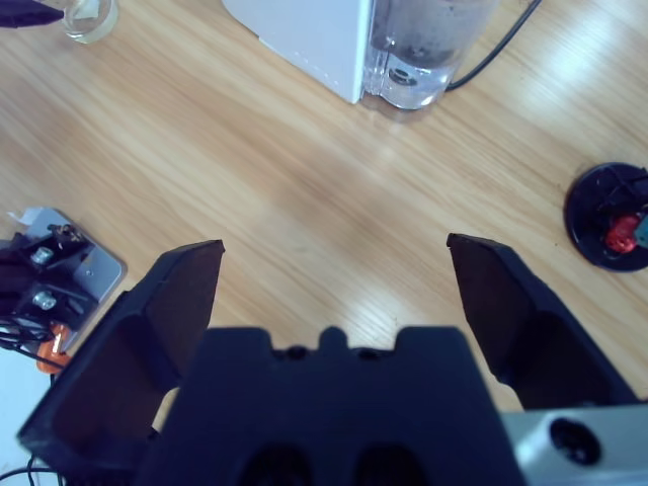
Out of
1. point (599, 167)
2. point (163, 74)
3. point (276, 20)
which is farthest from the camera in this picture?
point (163, 74)

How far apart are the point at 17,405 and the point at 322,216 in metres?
0.372

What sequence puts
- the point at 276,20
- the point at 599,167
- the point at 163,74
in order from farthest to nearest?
the point at 163,74, the point at 599,167, the point at 276,20

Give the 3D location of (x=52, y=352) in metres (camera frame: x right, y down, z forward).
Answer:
(-0.270, 0.092, 0.282)

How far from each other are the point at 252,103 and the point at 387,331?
27.0 centimetres

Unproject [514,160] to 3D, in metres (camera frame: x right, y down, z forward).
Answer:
(0.184, -0.098, 0.303)

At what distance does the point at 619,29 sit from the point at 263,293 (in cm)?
47.9

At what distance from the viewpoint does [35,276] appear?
261 millimetres

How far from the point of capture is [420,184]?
303 mm

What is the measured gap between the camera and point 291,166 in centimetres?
30.7

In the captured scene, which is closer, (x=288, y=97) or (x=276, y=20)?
(x=276, y=20)

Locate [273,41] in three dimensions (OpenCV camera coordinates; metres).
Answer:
(-0.058, -0.216, 0.298)

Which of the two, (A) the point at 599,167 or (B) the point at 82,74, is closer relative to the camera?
(A) the point at 599,167

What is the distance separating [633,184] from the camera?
0.940ft

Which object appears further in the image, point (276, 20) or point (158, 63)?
point (158, 63)

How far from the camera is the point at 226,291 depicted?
0.300 metres

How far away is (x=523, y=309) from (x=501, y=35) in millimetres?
363

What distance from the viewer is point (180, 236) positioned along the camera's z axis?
30.4cm

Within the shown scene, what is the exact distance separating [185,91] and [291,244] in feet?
0.647

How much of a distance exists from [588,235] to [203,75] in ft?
1.385

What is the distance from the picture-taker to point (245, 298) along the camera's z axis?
299mm

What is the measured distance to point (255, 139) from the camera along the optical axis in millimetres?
310

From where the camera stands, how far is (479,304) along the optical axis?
99mm
